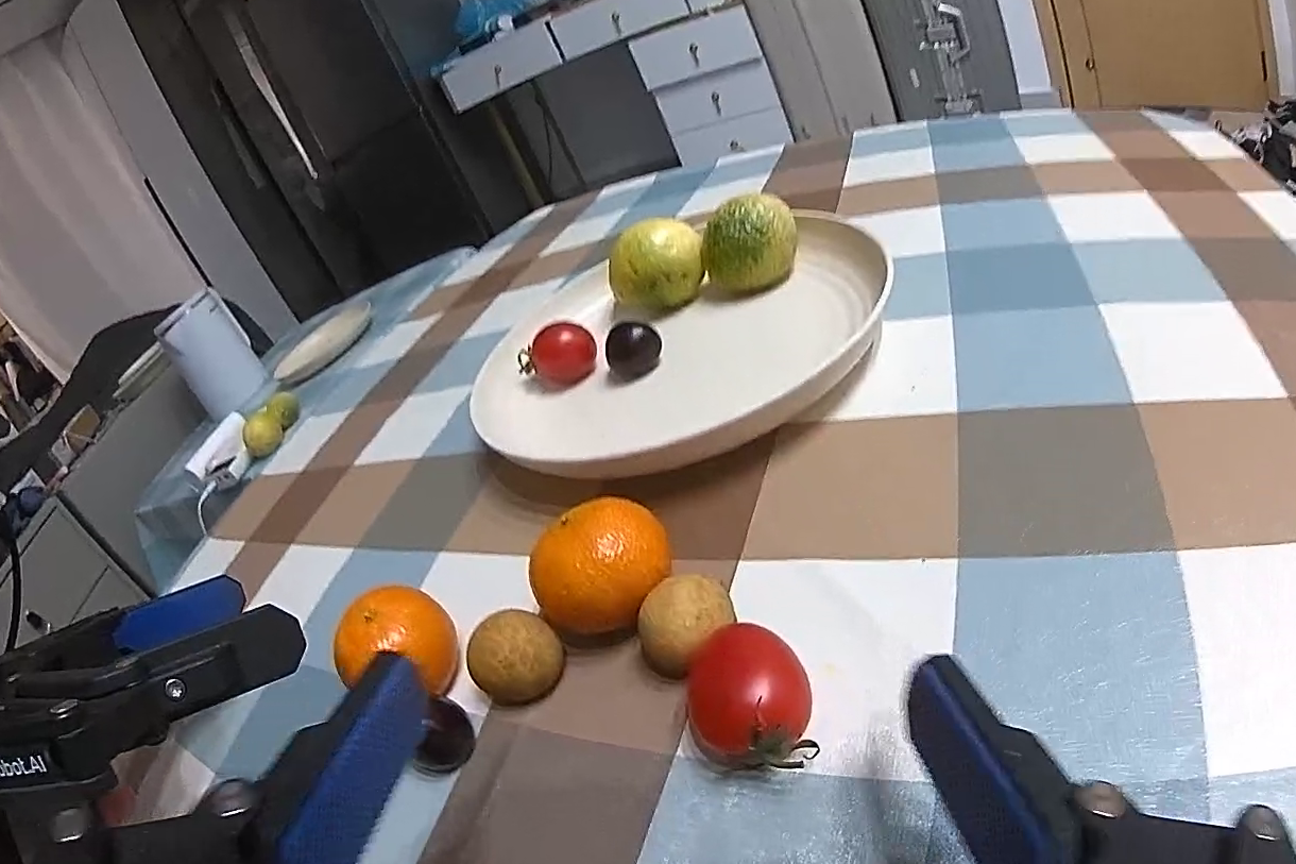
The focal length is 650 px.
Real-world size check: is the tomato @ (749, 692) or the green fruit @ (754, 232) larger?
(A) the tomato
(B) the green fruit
B

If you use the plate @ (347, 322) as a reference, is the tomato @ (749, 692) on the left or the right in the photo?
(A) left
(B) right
B

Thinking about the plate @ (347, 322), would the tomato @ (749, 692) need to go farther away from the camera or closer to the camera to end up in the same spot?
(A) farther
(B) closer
A

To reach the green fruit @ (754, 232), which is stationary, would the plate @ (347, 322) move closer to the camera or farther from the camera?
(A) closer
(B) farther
A

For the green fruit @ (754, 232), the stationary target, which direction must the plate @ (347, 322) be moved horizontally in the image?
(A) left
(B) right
B

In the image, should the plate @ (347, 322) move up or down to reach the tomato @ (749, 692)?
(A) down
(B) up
A

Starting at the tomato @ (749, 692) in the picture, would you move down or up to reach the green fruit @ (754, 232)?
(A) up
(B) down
A

